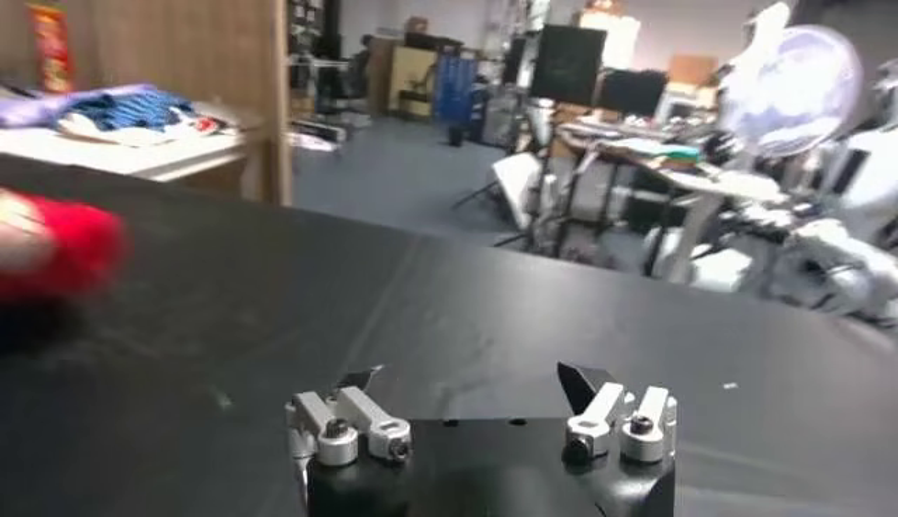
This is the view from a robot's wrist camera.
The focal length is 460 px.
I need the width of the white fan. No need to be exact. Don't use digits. Twenty-eight centimetres.
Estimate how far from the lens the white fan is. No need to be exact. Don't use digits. One hundred thirty-one centimetres.
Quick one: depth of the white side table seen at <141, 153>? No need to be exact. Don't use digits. Eighty-six centimetres.
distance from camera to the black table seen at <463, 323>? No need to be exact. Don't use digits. Forty-seven centimetres.
